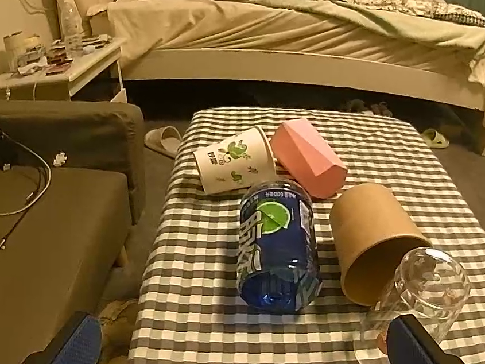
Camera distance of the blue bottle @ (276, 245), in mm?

267

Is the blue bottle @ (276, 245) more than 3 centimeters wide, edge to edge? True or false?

true

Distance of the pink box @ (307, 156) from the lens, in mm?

391

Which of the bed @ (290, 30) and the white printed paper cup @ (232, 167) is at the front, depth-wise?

white printed paper cup

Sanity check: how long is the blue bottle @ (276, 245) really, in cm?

11.8

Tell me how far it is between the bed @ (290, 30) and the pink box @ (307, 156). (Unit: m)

1.105

